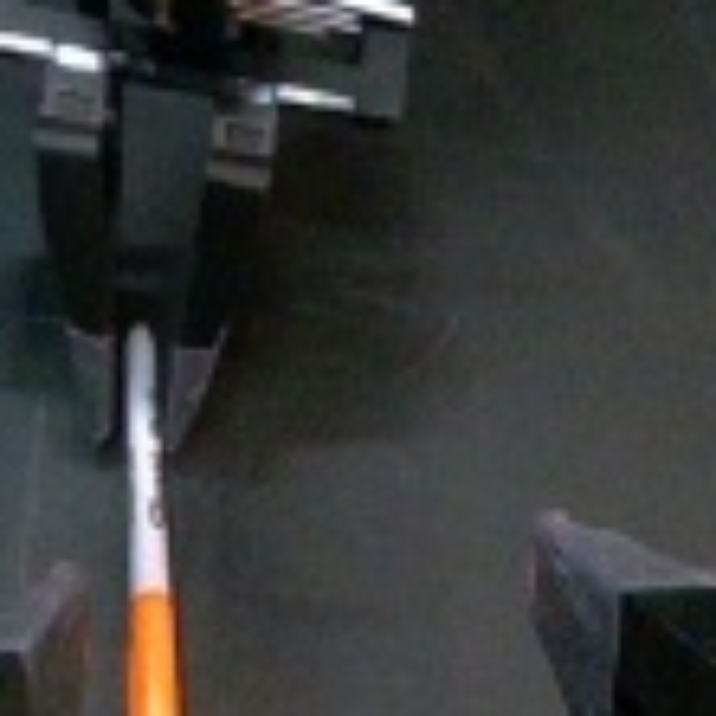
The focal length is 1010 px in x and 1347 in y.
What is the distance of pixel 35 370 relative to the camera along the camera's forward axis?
14.97 inches

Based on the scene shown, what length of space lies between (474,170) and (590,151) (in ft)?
0.19

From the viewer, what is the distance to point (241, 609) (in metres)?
0.34

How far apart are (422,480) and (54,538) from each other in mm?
135

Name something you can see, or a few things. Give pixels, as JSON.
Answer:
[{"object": "pen", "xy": [145, 628]}]

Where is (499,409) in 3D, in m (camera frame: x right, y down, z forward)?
(0.055, 0.016, 0.403)

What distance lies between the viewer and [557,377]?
0.42 metres

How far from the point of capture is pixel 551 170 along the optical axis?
47.8 cm

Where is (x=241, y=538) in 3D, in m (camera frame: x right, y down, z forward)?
(-0.042, 0.049, 0.359)

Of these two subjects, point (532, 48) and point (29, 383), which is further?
point (532, 48)

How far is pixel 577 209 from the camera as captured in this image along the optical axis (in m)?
0.47

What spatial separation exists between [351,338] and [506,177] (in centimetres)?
10.8

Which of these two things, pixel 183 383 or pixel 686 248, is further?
pixel 686 248

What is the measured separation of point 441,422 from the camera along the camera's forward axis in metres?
0.40

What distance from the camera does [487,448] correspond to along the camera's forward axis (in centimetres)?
39.3

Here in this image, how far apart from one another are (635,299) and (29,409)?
0.834ft

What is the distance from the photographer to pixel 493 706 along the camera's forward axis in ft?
1.12

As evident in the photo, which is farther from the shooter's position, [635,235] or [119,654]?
[635,235]
